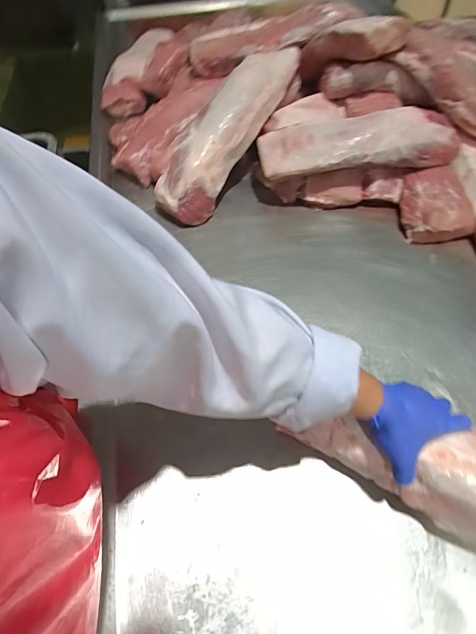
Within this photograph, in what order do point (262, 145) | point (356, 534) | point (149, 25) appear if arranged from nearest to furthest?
point (356, 534)
point (262, 145)
point (149, 25)

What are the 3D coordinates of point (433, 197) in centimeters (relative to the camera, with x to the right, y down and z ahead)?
(40.7, -24.9, 78.0)

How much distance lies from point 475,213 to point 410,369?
378 millimetres

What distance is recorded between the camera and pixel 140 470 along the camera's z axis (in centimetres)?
52.3

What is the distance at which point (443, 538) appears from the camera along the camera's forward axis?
471mm

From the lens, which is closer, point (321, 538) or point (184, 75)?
point (321, 538)

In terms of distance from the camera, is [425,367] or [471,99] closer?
[425,367]

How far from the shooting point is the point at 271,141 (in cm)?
80.5

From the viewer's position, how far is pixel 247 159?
898 mm

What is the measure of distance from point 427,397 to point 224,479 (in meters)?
0.294

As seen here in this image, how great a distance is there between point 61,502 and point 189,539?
0.262m

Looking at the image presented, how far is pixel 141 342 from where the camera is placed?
10.10 inches

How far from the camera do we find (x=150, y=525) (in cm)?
49.1

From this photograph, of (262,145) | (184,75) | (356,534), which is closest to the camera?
(356,534)

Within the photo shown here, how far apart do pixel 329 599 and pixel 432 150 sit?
0.817 m

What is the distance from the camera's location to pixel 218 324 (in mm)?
295

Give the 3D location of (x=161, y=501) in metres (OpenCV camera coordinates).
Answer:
(-0.104, 0.250, 0.508)

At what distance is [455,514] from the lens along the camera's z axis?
443mm

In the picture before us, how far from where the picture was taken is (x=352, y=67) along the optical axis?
33.93 inches

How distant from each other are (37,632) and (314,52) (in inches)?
43.18

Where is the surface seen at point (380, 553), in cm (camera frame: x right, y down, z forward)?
(17.8, 29.6, 46.9)

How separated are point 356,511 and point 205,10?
1821mm

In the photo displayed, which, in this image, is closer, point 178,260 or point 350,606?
point 178,260
